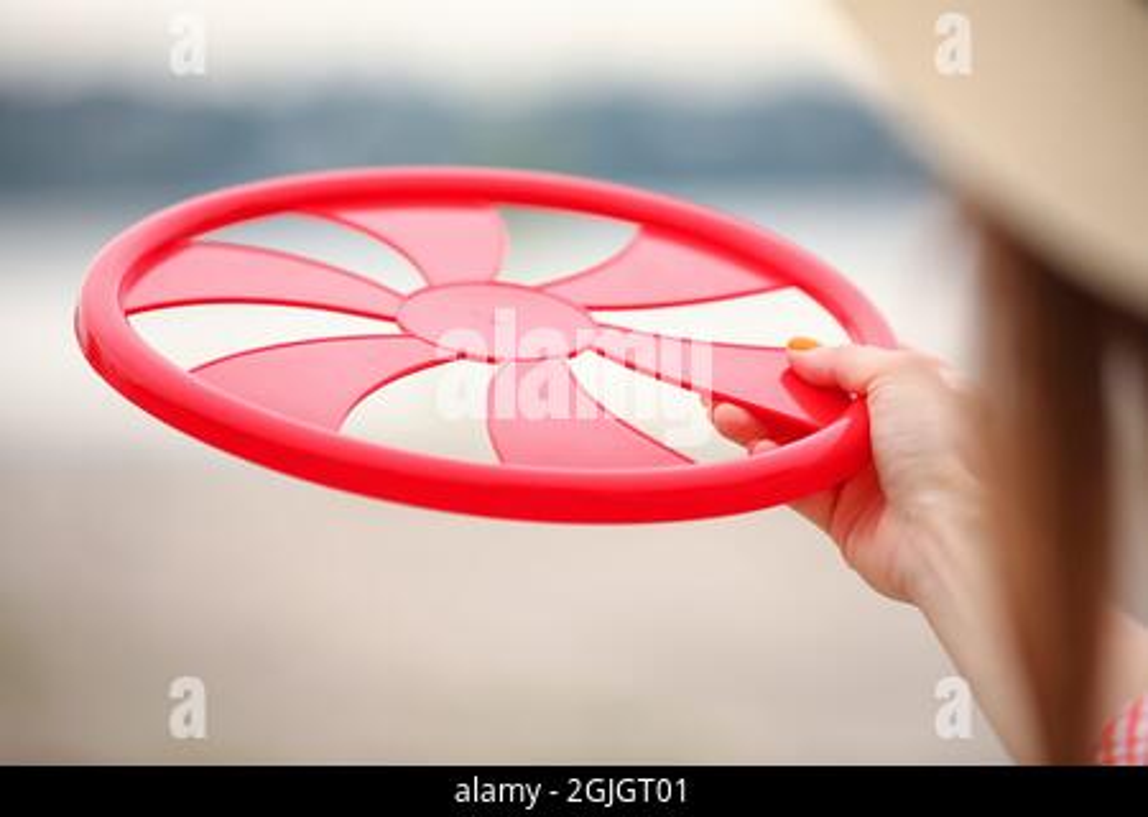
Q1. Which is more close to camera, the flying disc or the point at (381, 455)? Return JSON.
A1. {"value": "point at (381, 455)"}

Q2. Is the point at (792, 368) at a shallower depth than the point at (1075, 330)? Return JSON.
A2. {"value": false}

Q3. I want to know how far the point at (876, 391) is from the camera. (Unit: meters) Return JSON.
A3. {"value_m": 0.768}

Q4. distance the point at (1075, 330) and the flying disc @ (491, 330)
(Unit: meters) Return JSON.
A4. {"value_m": 0.338}

